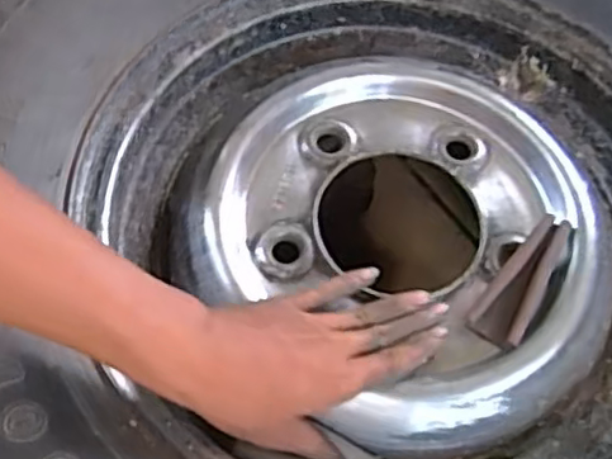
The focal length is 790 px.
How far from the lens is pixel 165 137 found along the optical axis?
603mm

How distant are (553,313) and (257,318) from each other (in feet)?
0.63

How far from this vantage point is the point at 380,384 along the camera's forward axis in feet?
1.60

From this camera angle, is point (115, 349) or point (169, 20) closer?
point (115, 349)

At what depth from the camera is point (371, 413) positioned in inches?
19.12

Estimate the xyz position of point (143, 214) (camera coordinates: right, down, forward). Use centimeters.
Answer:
(-11.8, -1.1, 57.1)

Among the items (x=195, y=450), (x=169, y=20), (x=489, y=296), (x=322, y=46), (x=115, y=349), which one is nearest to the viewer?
(x=115, y=349)

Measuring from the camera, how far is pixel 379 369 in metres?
0.47

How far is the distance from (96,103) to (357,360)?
0.846 feet

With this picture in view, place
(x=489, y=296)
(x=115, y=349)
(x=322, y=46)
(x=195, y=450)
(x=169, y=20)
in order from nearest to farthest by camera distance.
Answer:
1. (x=115, y=349)
2. (x=195, y=450)
3. (x=489, y=296)
4. (x=169, y=20)
5. (x=322, y=46)

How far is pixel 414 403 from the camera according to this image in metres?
0.48

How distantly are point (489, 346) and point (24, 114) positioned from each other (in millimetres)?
342

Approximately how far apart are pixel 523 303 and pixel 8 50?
0.38 m

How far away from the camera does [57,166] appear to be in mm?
526

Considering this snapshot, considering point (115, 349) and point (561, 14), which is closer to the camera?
point (115, 349)

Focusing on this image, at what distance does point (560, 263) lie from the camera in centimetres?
52.9

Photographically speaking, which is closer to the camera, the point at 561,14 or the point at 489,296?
the point at 489,296

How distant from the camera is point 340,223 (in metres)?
0.67

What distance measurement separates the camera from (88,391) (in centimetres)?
44.9

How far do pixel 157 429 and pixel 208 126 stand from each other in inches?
9.85

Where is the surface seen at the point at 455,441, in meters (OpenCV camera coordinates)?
(0.091, 0.129, 0.487)

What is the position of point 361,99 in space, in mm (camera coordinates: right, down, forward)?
(42, -98, 601)

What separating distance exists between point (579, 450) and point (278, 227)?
0.24m
